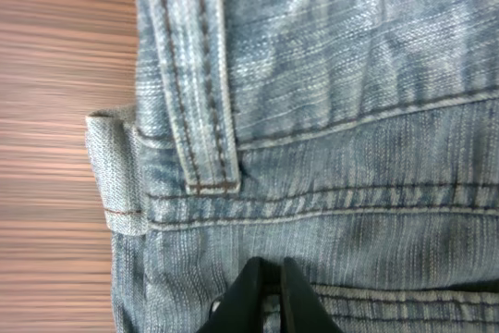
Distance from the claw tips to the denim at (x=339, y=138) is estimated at 0.05 metres.
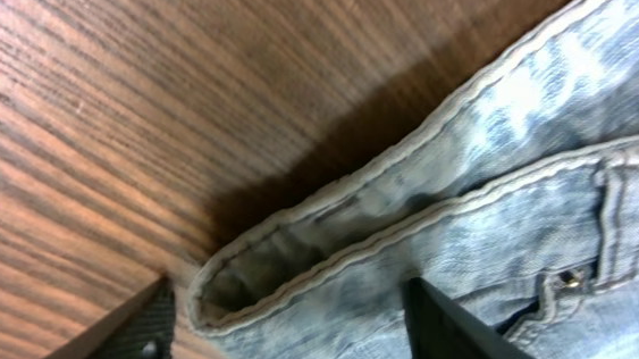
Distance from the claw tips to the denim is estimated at 0.06 metres.
